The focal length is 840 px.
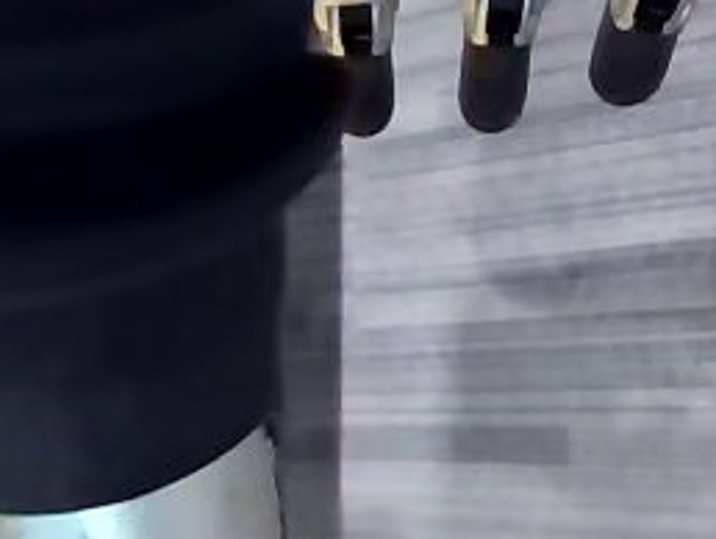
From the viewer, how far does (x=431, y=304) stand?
0.686 metres

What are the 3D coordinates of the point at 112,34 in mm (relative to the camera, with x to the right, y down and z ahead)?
(-14, -14, 50)

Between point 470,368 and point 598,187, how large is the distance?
16.9 cm

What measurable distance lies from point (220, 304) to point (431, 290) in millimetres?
623

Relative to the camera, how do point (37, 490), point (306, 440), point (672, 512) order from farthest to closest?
point (306, 440) > point (672, 512) > point (37, 490)

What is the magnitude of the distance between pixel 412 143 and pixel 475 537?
1.060 feet

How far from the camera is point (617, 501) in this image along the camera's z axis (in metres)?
0.600

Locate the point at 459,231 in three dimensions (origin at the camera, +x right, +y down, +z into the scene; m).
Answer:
(0.082, -0.031, 0.684)

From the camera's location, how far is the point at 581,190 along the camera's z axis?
64.4 cm

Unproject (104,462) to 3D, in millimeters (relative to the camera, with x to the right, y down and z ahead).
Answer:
(-22, 16, 72)

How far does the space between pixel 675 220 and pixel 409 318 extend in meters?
0.217

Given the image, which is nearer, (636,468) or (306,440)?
(636,468)

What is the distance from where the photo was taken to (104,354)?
65mm

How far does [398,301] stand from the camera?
2.295 ft

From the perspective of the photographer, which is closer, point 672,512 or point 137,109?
point 137,109

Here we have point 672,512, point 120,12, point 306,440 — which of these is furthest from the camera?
point 306,440

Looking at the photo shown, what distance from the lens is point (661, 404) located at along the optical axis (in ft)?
1.955

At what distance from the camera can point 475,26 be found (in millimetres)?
169

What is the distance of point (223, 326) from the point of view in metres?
0.070

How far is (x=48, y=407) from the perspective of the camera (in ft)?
0.220

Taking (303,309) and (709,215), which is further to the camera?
(303,309)

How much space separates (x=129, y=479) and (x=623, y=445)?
58.0cm

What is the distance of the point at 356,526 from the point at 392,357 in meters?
0.143
